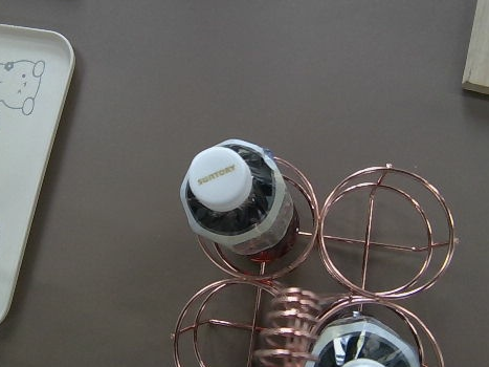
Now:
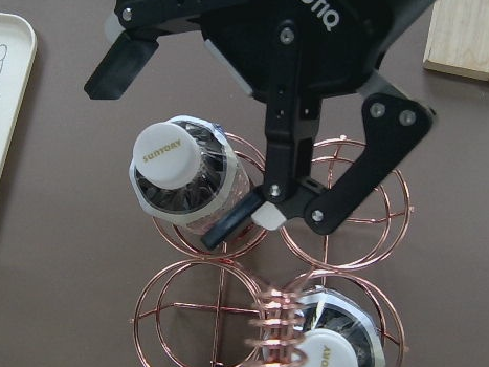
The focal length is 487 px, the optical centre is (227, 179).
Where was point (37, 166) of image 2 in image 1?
[75, 182]
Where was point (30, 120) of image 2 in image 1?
[69, 136]
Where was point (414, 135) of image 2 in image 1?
moved
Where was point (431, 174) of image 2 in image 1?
[472, 196]
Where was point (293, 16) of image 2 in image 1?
moved
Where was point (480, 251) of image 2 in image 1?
out of view
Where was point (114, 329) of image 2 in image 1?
[154, 348]
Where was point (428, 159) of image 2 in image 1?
[469, 181]
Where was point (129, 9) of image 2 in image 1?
moved
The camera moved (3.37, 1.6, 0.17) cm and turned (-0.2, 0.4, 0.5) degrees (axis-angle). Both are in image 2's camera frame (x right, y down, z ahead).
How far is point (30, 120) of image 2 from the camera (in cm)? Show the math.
Match in image 1: (69, 136)
Lens distortion: small
With the camera's turn undone = (69, 136) rotated by (0.2, -0.4, -0.5) degrees = (65, 136)
Disparity in x = 65 − 30 = 35 px
Pixels from centre = 65 − 227 = -162 px
Depth = (focal length × move right − pixels from centre × move ahead) / disparity = (487 × 3.37 − (-162) × 0.17) / 35 = (1641.19 − (-27.54)) / 35 = 1668.73 / 35 = 47.7 cm
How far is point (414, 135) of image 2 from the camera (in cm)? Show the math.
Match in image 1: it moved, so can't triangulate
Depth ≈ 17.7 cm
